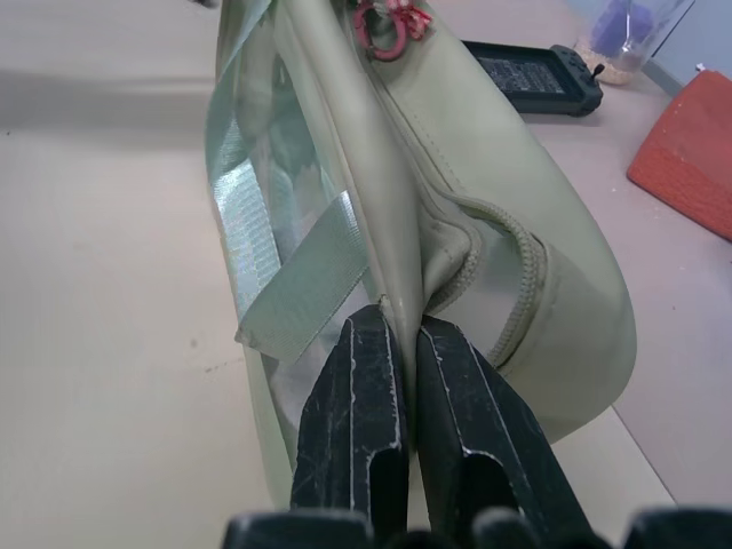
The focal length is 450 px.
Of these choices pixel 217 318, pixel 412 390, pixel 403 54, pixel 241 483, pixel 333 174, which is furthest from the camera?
pixel 217 318

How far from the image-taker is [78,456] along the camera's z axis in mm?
191

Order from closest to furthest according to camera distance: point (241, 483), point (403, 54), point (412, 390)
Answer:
point (412, 390) < point (403, 54) < point (241, 483)

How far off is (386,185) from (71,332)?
201 millimetres

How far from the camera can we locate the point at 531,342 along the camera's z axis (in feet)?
0.32

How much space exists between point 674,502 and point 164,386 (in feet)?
0.91

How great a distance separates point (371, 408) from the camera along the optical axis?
0.209ft

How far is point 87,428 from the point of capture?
0.652 feet

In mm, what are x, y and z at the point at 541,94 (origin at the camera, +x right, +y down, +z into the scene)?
(180, -180, 450)

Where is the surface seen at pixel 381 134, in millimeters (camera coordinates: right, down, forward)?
(5, -32, 102)

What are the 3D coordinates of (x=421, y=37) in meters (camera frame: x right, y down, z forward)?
(0.021, -0.084, 0.159)

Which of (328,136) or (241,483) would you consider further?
(241,483)

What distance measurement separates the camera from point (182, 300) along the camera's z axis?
0.25 metres

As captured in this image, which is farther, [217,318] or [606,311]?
[217,318]

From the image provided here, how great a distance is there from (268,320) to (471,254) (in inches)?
2.59

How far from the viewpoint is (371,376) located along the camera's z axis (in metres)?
0.07

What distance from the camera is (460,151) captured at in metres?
0.14

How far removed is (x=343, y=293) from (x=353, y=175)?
0.087 ft

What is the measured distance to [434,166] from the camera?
0.13 metres

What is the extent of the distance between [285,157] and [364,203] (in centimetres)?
10.3

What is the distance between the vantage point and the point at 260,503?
0.20 m

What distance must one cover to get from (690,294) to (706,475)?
152 mm

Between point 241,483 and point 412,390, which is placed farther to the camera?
point 241,483
